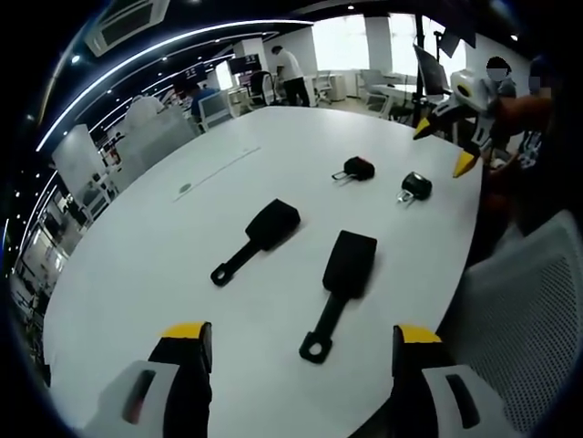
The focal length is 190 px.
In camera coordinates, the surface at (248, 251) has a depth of 26.8 cm.
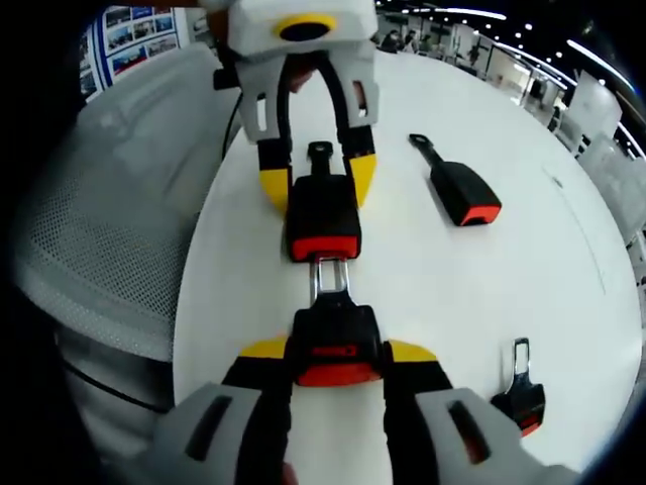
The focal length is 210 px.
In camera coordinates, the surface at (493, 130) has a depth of 30.3 cm.
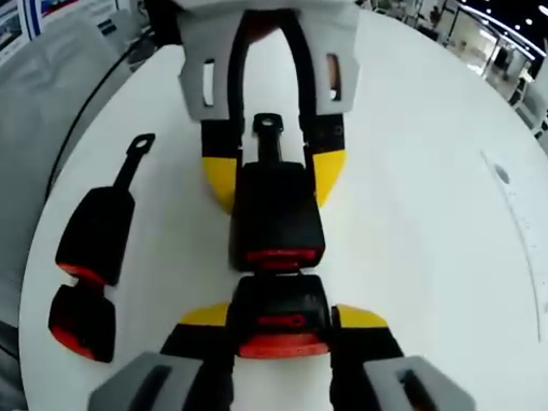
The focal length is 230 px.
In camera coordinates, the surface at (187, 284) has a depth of 13.5 cm.
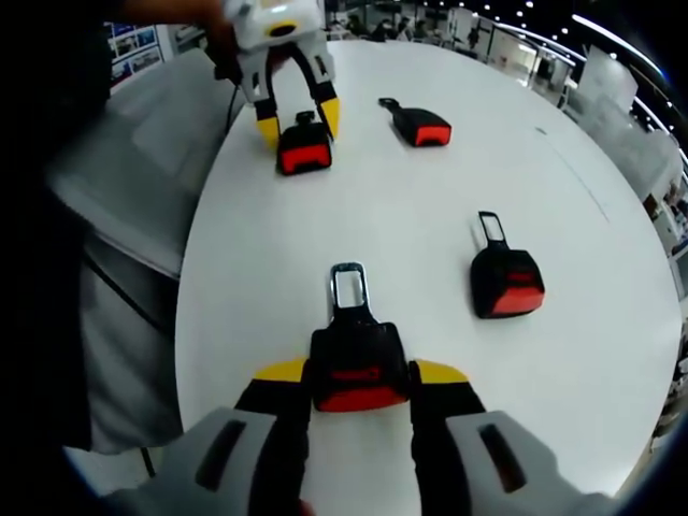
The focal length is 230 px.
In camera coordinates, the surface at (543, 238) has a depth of 16.8 cm.
